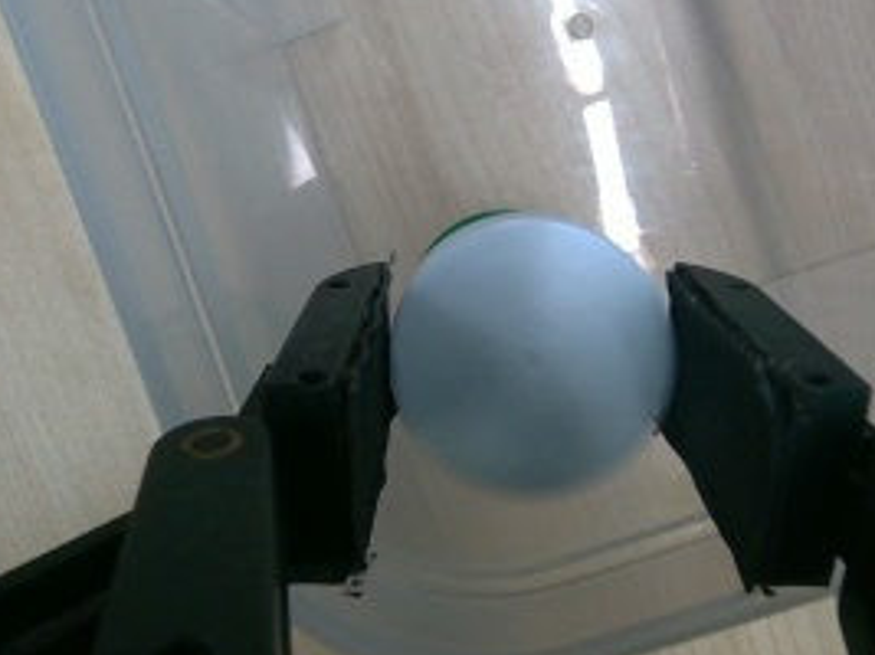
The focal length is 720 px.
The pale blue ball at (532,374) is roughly 0.036 meters across.
